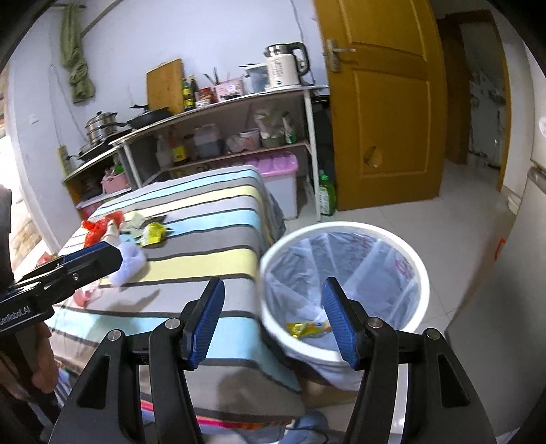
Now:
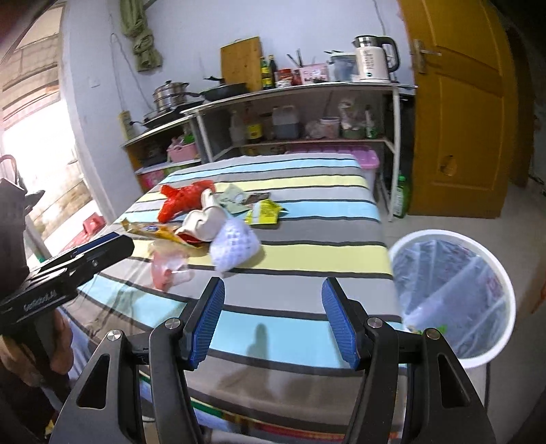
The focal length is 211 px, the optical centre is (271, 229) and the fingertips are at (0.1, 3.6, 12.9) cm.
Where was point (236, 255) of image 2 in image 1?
[122, 273]
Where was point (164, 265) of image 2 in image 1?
[84, 288]
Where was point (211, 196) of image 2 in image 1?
[110, 227]
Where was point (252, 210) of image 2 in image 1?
[144, 234]
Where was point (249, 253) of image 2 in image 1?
[132, 269]
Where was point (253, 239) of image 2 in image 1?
[134, 258]
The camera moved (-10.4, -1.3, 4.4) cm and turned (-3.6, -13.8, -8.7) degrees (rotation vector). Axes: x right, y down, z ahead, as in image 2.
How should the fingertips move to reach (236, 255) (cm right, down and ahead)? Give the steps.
Same point in image 1: (122, 273)
Lens distortion: too large to triangulate
Estimated depth ≈ 21.8 cm
Right of the camera = (x - centre x) · depth / focal length = (236 - 271) · 21.8 / 211 = -3.6 cm
Down from the camera = (y - centre y) · depth / focal length = (255 - 229) · 21.8 / 211 = 2.7 cm
Offset = (right, down, depth) - fingertips = (-3.6, 2.7, 21.8) - (0.1, 3.6, 12.9) = (-3.7, -0.9, 8.9) cm
Would the fingertips close on that exact spot? no
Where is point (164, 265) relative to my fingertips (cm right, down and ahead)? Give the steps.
Same point in image 1: (84, 288)
Lens distortion: too large to triangulate
Estimated depth ≈ 23.7 cm
Right of the camera ≈ -13.4 cm
Down from the camera ≈ 4.5 cm
Offset = (right, down, depth) - fingertips = (-13.4, 4.5, 23.7) - (0.1, 3.6, 12.9) = (-13.5, 0.9, 10.8) cm
Would the fingertips close on that exact spot? no
